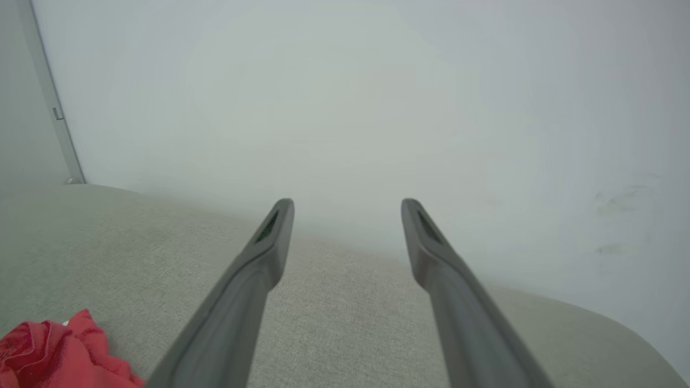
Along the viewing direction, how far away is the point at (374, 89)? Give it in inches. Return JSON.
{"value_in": 19.3}

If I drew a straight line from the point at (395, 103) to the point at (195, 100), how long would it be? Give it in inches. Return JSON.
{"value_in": 18.0}

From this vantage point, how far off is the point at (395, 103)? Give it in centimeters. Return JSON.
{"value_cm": 48.6}

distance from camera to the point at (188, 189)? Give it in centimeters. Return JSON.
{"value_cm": 71.7}

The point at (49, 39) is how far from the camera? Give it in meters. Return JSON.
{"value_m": 0.691}

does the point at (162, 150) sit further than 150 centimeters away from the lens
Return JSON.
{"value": false}

